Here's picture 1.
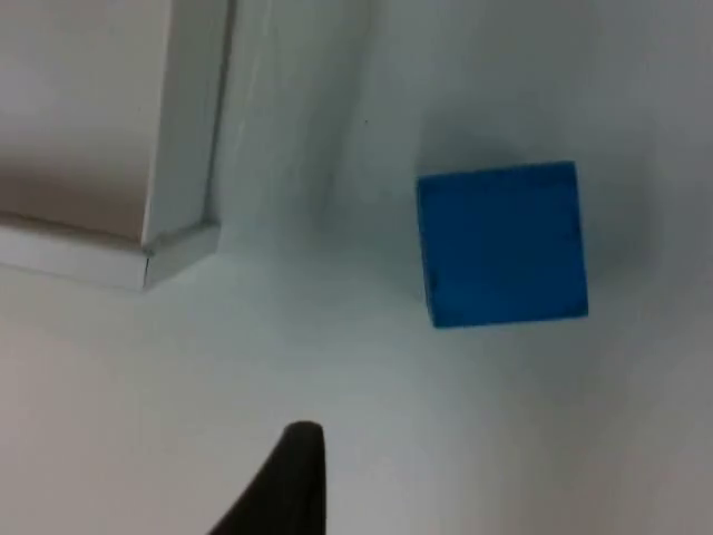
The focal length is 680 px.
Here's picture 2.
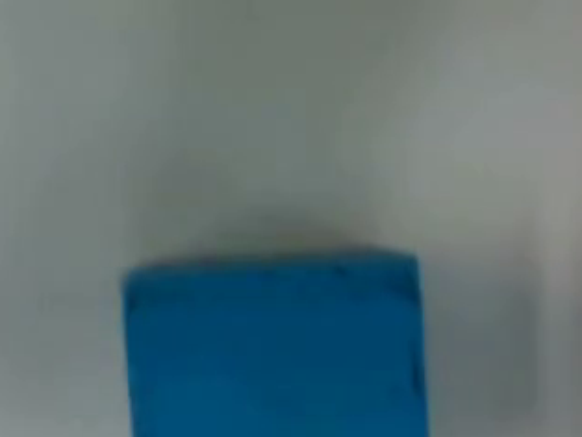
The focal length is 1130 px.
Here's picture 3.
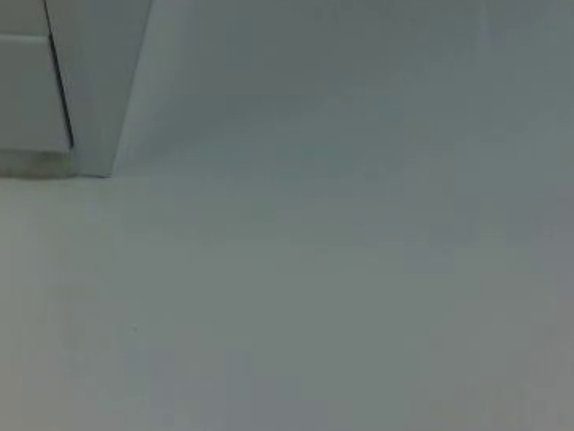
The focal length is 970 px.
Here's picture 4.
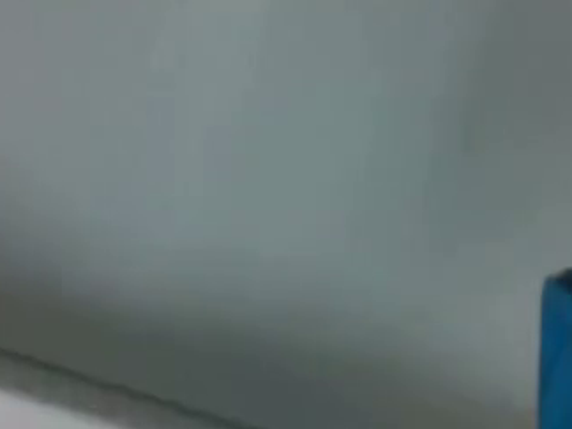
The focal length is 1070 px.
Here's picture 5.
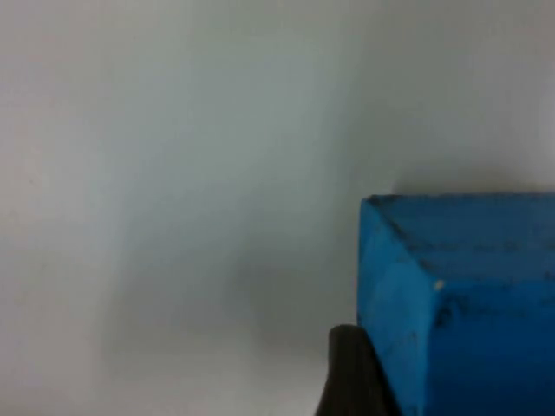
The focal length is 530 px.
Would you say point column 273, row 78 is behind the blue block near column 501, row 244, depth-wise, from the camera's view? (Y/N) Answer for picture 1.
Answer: Y
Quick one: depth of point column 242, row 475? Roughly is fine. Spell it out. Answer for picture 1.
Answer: Twenty-seven centimetres
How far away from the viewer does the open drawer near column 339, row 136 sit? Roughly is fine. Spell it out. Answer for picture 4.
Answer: Twenty-eight centimetres
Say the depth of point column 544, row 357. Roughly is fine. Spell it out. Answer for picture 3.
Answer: Forty-seven centimetres
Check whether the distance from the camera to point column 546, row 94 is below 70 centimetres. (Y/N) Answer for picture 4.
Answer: Y
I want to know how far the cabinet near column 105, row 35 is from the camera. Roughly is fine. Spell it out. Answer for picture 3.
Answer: Fifty-three centimetres
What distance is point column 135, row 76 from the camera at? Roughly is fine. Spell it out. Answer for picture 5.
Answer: Fourteen centimetres
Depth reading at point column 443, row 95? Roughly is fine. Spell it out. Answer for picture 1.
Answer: Twenty-six centimetres
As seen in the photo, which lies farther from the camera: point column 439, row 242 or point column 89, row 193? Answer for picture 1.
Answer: Point column 89, row 193
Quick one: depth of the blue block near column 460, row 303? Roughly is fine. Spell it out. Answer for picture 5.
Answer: Seven centimetres
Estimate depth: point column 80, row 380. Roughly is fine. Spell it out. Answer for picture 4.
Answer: Twenty-eight centimetres
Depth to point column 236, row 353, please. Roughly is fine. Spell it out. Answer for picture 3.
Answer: Forty-seven centimetres
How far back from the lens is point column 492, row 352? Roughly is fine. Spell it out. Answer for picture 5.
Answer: Eight centimetres
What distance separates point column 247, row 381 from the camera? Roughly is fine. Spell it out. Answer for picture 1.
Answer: Twenty-seven centimetres
